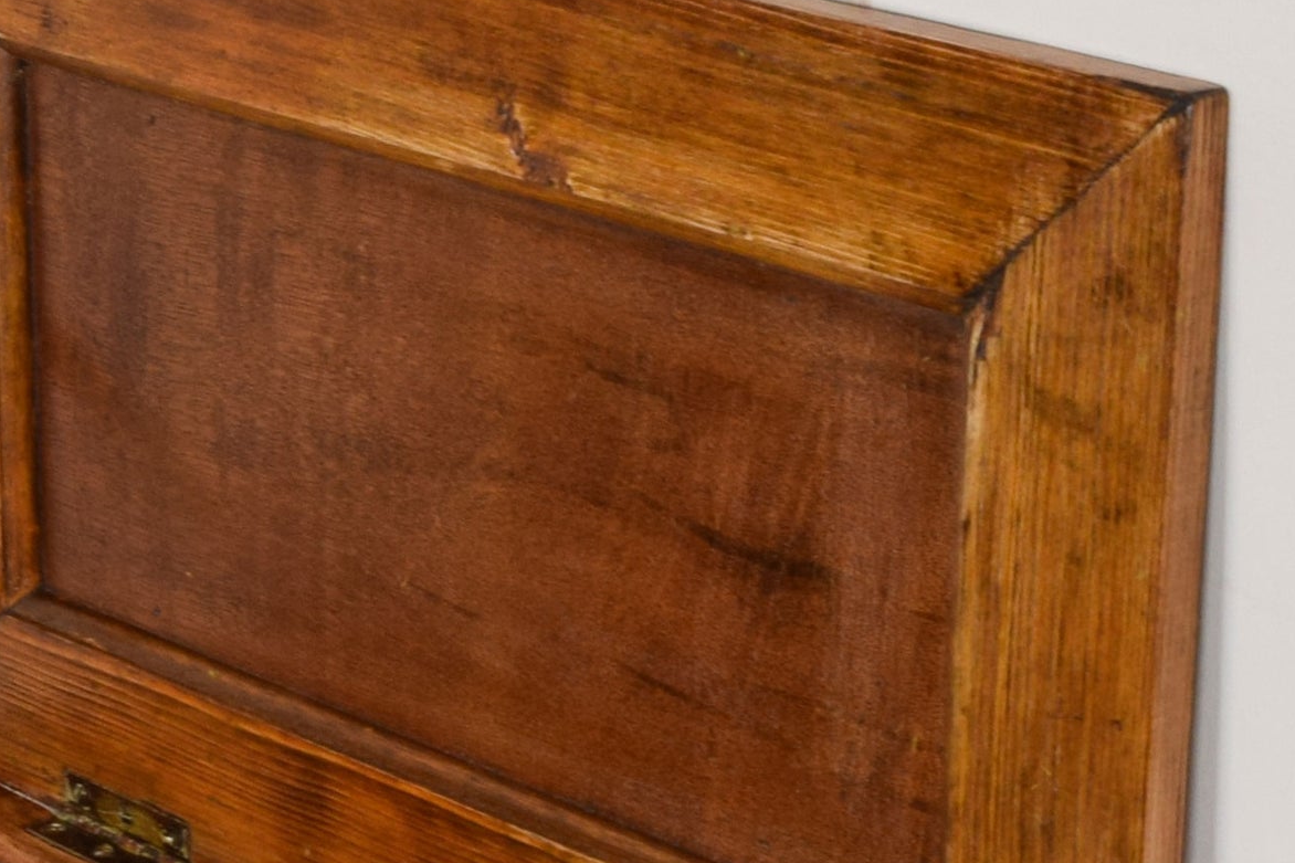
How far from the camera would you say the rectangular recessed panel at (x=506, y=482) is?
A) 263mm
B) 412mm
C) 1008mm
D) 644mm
C)
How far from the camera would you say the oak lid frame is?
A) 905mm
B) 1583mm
A)
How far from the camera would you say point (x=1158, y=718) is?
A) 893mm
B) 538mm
A)
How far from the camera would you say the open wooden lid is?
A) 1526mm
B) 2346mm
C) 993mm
C)
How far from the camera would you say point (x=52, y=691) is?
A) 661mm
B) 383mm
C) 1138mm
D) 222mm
C)
